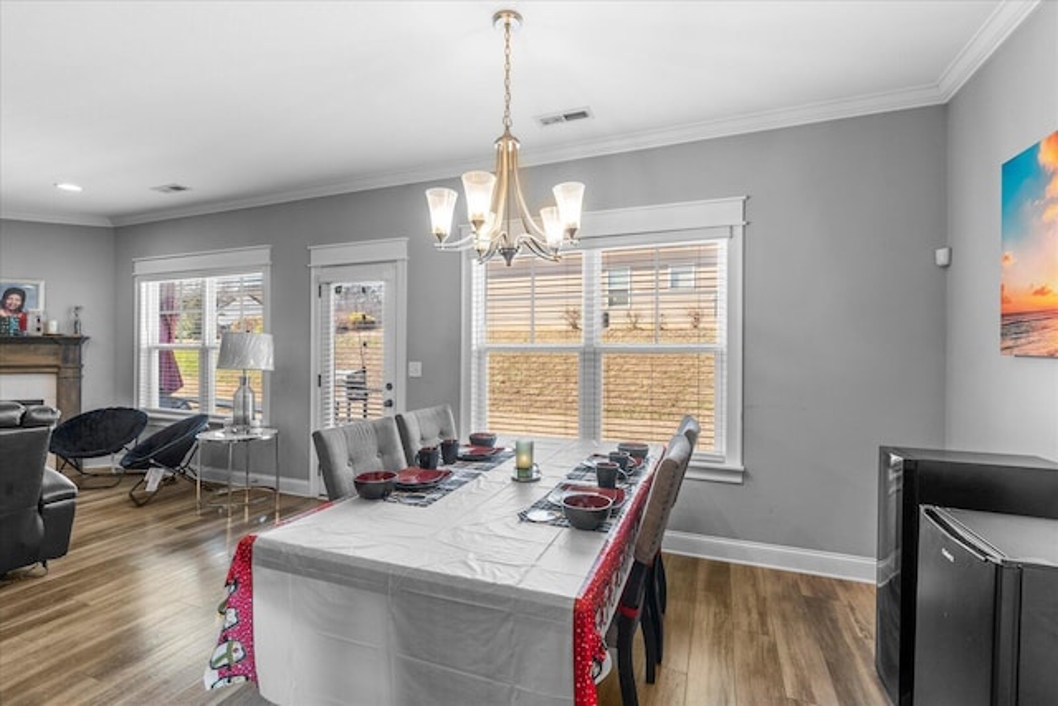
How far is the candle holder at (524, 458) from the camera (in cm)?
230.3
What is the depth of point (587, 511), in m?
1.675
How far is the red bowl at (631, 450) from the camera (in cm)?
268.8
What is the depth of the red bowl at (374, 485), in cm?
198.0
